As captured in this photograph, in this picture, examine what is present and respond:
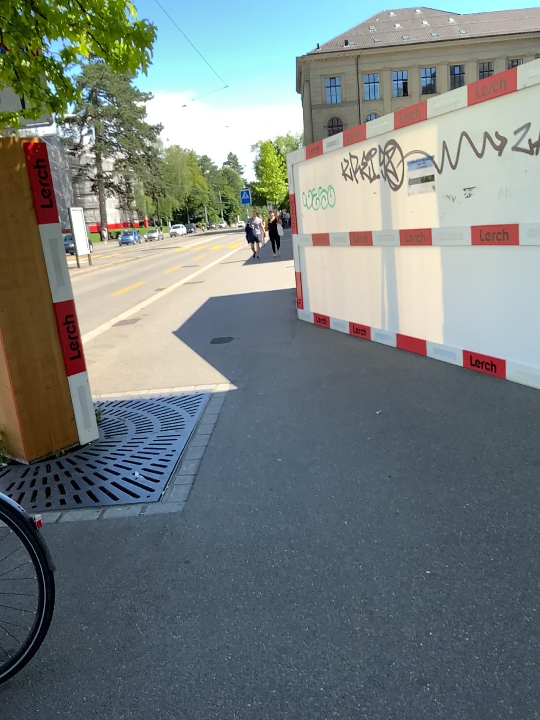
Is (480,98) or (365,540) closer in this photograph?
(365,540)

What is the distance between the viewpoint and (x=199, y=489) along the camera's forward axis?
10.5ft

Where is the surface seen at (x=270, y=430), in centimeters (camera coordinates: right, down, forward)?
(-1, 47, 394)

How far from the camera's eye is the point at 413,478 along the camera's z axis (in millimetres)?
3043

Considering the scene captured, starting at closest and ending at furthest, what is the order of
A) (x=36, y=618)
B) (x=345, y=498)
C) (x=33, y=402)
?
(x=36, y=618)
(x=345, y=498)
(x=33, y=402)

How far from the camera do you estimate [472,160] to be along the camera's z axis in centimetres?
442

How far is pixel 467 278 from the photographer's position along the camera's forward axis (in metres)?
4.73

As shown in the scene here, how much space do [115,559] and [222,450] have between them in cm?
120

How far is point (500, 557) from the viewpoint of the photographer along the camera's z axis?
232cm

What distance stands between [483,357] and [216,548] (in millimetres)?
2897

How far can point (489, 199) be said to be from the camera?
4285mm

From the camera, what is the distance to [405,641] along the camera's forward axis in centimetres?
193

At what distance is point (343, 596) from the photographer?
219cm

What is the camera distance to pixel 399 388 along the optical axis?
4496 mm

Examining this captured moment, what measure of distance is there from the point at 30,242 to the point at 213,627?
2.70 meters

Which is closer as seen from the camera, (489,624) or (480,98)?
(489,624)

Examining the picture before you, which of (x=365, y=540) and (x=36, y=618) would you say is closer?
(x=36, y=618)

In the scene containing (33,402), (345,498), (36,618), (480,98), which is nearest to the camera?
(36,618)

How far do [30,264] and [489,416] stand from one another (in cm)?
303

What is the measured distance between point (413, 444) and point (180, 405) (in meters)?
2.05

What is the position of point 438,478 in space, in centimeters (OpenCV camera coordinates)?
(84, 60, 301)

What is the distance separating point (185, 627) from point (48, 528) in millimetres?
1143

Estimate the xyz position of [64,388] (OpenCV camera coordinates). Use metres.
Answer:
(-1.41, 0.21, 4.11)
